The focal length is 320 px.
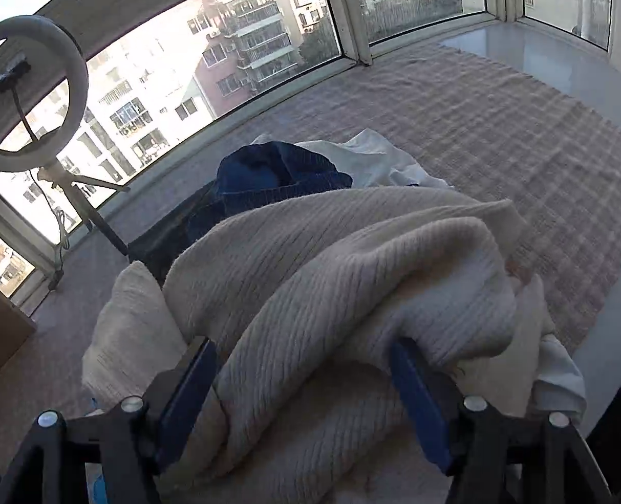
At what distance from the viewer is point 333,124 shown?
1.840 ft

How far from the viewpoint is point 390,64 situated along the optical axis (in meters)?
0.67

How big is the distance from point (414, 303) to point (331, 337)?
0.03 meters

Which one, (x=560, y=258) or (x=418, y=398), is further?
(x=560, y=258)

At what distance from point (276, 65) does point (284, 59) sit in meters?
0.03

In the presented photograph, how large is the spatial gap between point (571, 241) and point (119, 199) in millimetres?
819

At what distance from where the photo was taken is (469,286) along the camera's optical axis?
0.331 feet

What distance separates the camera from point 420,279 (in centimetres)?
10.8

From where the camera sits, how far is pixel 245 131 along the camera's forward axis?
621mm

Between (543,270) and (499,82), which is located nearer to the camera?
(543,270)

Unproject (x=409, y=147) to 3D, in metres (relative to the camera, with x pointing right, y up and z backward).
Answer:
(0.160, 0.169, -0.475)

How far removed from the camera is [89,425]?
59 mm

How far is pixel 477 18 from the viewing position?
31.29 inches

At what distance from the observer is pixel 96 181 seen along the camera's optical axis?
522 mm

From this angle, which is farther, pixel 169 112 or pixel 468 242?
pixel 169 112

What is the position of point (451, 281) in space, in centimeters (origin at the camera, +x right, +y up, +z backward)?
(5.0, -1.0, -10.4)

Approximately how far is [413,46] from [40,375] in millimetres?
1173
